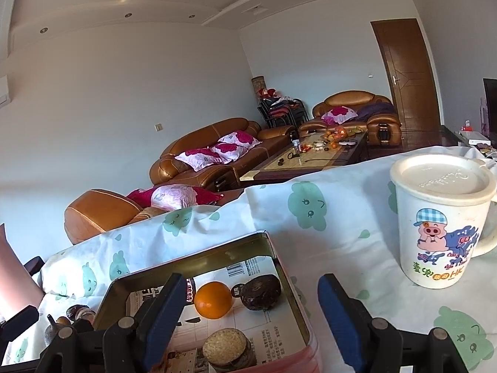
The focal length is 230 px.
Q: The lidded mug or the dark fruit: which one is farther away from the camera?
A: dark fruit
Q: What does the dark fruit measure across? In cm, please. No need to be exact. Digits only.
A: 4
